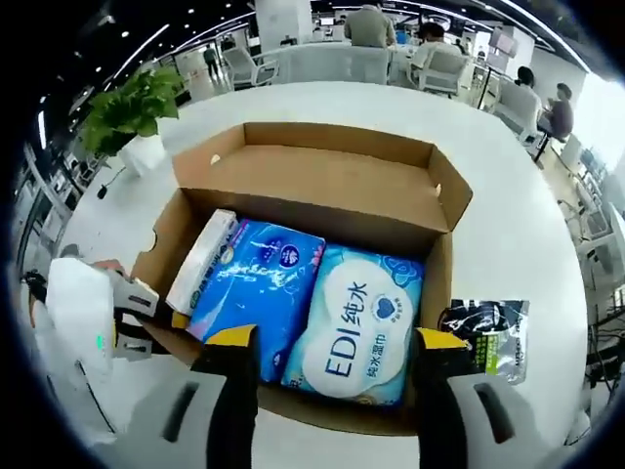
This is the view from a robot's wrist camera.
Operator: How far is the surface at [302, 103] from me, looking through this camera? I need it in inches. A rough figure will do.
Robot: 22 in
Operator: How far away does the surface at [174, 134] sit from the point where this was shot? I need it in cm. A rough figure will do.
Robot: 55 cm
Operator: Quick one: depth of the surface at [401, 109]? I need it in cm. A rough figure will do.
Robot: 52 cm
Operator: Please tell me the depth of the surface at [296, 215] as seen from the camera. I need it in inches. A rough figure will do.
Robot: 8 in
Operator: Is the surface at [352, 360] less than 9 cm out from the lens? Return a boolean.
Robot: false
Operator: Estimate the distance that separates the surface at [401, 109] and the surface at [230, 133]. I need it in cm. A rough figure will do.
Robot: 52 cm
